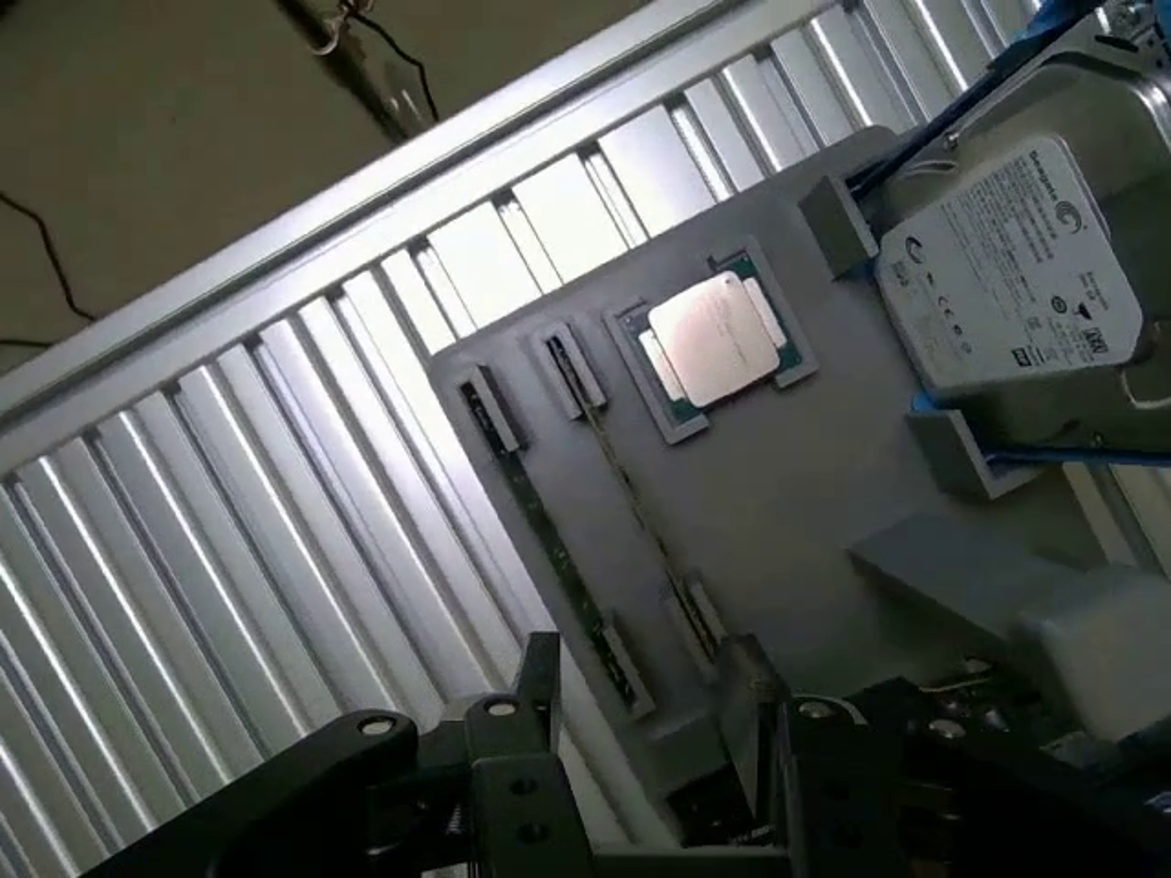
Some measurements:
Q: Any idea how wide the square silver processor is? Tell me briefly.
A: Close to 0.048 m.
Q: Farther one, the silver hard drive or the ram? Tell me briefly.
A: the ram
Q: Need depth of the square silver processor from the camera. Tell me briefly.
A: About 0.269 m from the camera.
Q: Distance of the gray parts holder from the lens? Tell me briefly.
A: 0.284 m, roughly.
